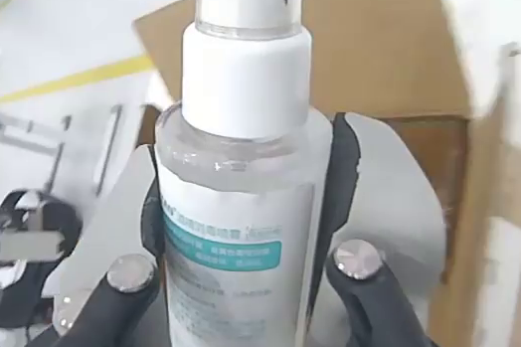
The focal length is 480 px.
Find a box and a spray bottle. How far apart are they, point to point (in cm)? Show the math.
Box: pixel (374, 13), depth ≈ 29.9 cm
Spray bottle: pixel (242, 148), depth ≈ 9.6 cm
Gap in the image plane ≈ 11.8 cm
Depth gap = 29.9 - 9.6 = 20.3 cm
Total distance = √(gap in the image plane² + depth gap²) = √(11.8² + 20.3²) = 23.5 cm
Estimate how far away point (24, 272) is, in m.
2.074
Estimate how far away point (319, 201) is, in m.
0.106
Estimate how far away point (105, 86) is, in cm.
265.0
